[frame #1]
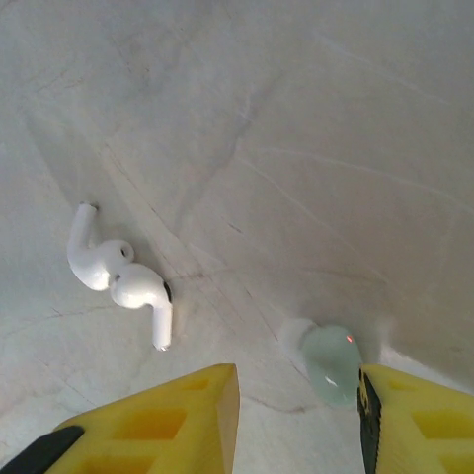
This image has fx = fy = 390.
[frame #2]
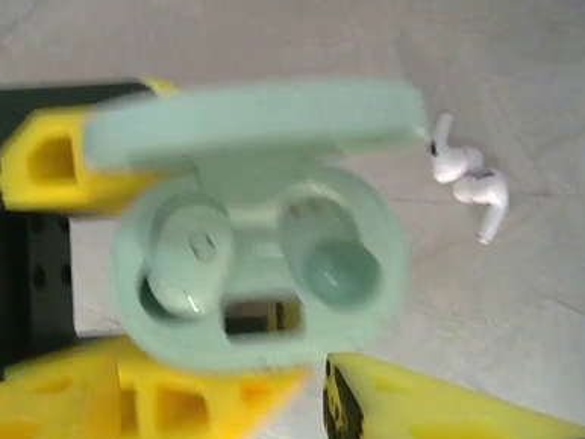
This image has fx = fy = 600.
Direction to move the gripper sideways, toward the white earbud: right.
